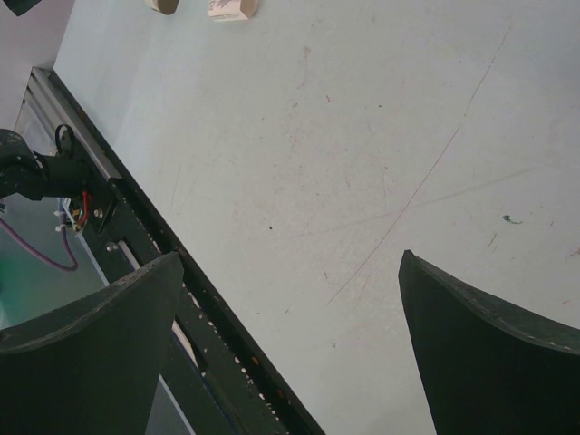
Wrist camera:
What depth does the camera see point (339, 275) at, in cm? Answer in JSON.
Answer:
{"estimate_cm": 35.5}
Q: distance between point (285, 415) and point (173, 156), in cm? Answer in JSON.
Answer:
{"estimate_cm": 33.0}
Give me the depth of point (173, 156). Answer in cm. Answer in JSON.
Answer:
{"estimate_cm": 49.8}
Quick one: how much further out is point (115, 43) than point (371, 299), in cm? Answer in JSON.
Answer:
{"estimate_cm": 24.8}
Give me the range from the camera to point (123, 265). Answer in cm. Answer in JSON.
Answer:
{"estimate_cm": 55.4}
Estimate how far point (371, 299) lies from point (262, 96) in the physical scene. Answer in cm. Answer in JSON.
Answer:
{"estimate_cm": 23.4}
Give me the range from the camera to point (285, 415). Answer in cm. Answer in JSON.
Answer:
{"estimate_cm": 39.0}
